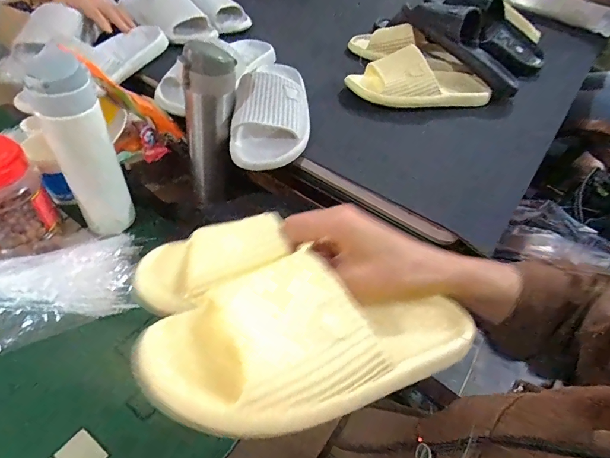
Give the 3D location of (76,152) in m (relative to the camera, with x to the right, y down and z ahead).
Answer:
(-0.259, -0.087, 0.418)

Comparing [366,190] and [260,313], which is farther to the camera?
[366,190]

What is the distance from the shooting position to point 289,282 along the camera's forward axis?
0.242 m

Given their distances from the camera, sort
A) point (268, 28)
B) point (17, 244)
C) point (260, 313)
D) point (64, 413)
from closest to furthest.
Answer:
point (260, 313), point (64, 413), point (17, 244), point (268, 28)

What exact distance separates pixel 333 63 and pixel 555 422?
4.356ft

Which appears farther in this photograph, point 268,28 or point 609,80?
point 268,28

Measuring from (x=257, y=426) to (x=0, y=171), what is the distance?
1.356 ft

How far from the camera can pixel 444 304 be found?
0.326m

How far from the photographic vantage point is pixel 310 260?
0.253m

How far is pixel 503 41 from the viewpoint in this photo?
731 millimetres

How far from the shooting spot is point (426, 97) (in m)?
0.599

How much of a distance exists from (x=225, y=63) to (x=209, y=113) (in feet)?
0.224

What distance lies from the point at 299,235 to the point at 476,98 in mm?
515

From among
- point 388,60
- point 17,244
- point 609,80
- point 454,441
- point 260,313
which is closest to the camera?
point 260,313

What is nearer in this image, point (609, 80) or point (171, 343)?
point (171, 343)

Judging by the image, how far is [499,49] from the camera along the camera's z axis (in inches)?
28.68

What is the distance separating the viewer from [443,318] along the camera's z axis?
0.309 meters

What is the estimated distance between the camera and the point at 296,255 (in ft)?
0.848

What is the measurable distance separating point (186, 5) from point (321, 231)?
720 millimetres

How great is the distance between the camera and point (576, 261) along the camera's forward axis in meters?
0.596

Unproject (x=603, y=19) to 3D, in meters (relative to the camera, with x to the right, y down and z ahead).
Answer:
(0.759, -0.533, 0.936)

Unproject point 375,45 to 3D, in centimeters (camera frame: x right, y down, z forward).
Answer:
(14.2, -37.0, 74.1)

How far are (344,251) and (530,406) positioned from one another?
0.516ft
